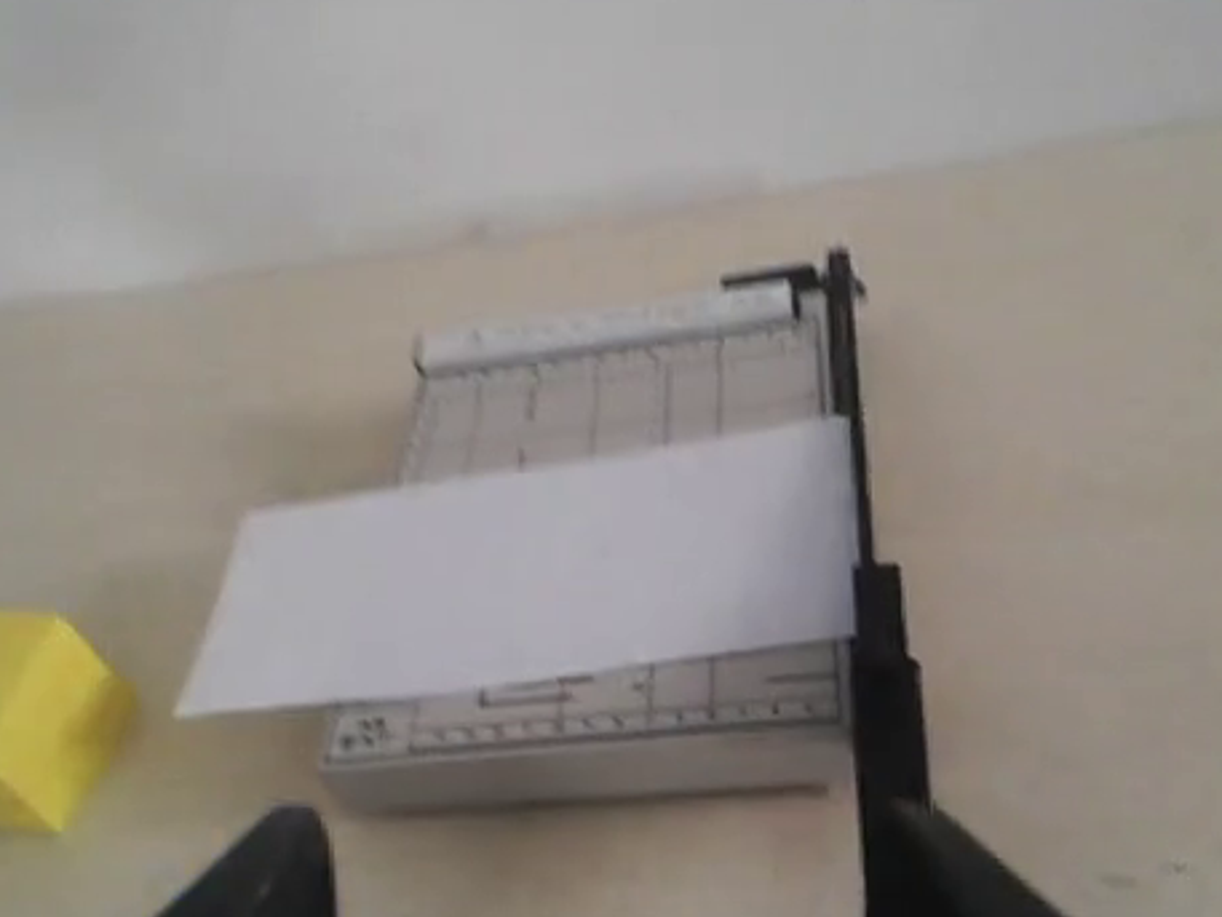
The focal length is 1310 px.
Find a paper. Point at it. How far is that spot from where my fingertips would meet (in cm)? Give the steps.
Where the fingertips would meet: pixel (602, 895), depth ≈ 12.0 cm
Paper: pixel (715, 546), depth ≈ 46.4 cm
Forward = object depth − fingertip depth = 46.4 − 12.0 = 34.4 cm
Right of the fingertips ≈ 3.8 cm
Down from the fingertips ≈ -3.1 cm
Distance = √(forward² + right² + down²) = √(34.4² + 3.8² + (-3.1)²) = 34.7 cm
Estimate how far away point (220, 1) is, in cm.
62.9
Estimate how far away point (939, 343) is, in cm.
56.8
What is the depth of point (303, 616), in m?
0.487
